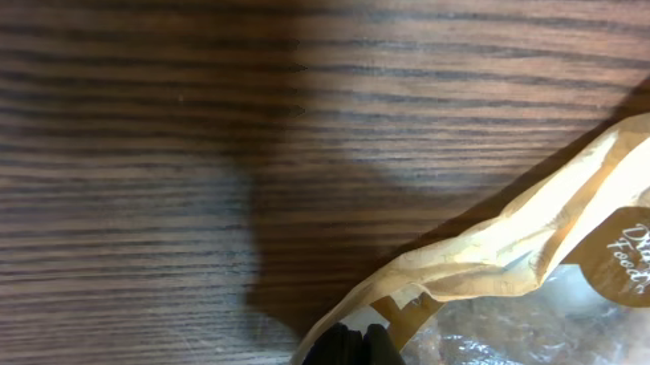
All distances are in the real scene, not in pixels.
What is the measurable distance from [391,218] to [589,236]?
0.055 m

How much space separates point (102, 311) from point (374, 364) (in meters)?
0.080

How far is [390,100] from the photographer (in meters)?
0.094

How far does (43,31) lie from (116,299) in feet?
0.215

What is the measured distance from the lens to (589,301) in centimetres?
11.8

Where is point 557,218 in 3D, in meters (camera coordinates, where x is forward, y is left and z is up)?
(0.109, -0.062, -0.009)

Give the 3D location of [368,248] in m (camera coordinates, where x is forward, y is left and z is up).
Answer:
(0.112, -0.012, -0.017)

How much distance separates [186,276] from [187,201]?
2.2cm

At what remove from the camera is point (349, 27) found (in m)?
0.086

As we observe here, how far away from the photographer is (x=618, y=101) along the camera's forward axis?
0.319ft

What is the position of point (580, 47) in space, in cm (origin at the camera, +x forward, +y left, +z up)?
(9.1, -5.6, 3.0)

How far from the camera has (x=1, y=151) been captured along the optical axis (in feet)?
0.308

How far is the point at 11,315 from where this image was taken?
0.114 m

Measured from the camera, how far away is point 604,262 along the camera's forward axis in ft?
0.370

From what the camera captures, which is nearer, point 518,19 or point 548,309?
point 518,19

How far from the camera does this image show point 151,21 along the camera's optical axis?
0.084m

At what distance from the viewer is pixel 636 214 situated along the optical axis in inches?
4.32

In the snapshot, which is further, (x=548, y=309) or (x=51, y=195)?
(x=548, y=309)

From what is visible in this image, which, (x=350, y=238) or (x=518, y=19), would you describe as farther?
(x=350, y=238)

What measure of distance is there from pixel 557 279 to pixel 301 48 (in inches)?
3.68

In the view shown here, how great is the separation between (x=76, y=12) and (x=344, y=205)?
0.218 feet
